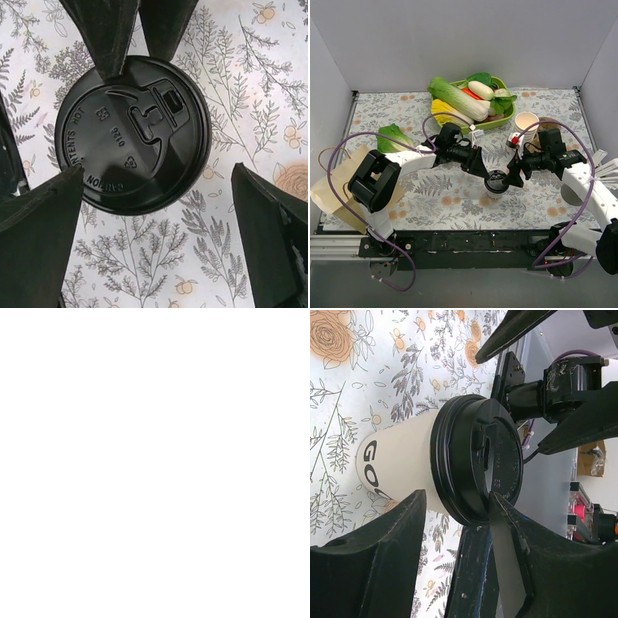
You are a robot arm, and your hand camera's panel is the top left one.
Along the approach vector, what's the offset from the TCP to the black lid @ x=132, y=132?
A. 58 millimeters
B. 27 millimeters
B

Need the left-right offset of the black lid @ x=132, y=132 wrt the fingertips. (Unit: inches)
left: 0.5 inches

